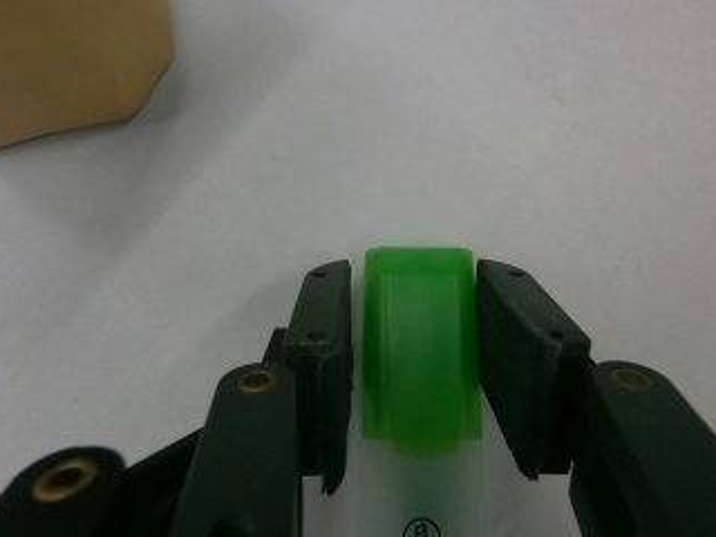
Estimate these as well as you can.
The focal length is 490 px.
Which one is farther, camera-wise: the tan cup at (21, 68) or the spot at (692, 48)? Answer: the spot at (692, 48)
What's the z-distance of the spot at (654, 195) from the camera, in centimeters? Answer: approx. 12.3 cm
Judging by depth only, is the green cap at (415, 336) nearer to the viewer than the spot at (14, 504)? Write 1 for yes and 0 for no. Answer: 0
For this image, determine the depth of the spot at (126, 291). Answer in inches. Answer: approx. 4.6 in
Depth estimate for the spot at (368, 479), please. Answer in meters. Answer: approx. 0.088 m
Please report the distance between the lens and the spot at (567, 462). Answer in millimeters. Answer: approx. 71 mm
